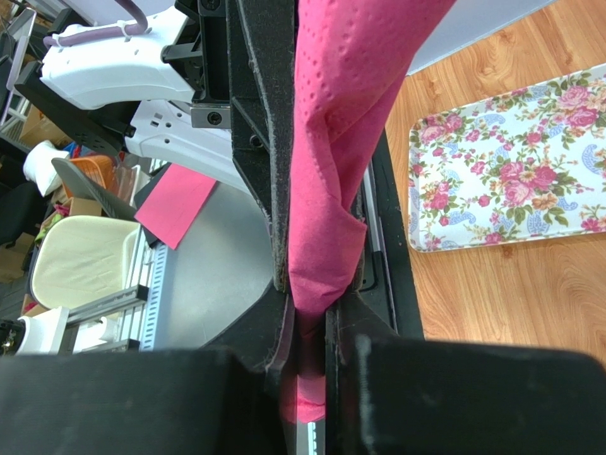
Find the distance between the napkin near (338, 124) and the camera. Round it.
Answer:
10 cm
Looking at this photo, what's the depth of the spot at pixel (231, 429)? Round it.
Answer:
4 cm
What's the depth to the spot at pixel (45, 261)? Round it.
Answer:
128 cm
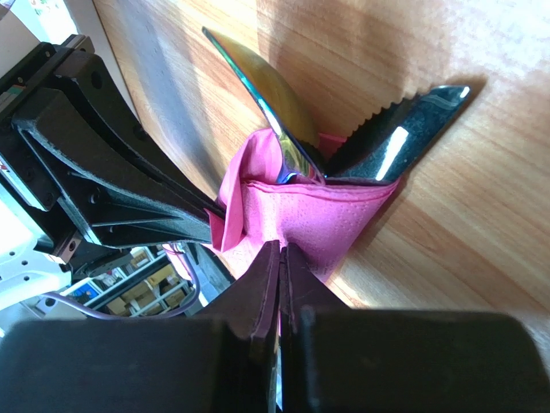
Find the distance between the utensils near (396, 141) and the camera. Round it.
Answer:
7 cm
Looking at this photo, what's the depth of the spot at pixel (521, 226)? Round it.
Answer:
6 cm
What's the depth to the spot at pixel (349, 201)? Round it.
Answer:
10 cm
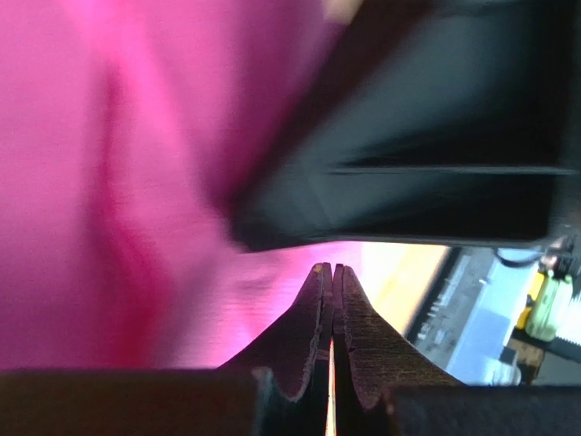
Find the distance between the blurred pink napkin near (4, 162) and the camera. Round it.
Answer:
9 cm
Looking at this photo, what's the depth of the spot at pixel (1, 59)? Round it.
Answer:
8 cm
What's the depth to the spot at pixel (361, 383)? Round it.
Answer:
7 cm
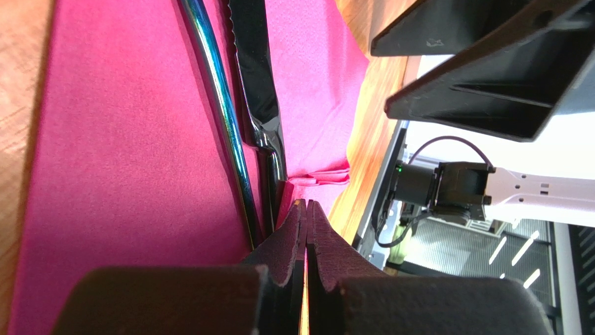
Find the distance between the utensils near (259, 95) and the camera. Round it.
Answer:
11 cm
Looking at this photo, what's the depth of the spot at pixel (438, 214)? Round it.
Answer:
47 cm
What's the depth to the napkin near (120, 135)? Round it.
Answer:
7 cm
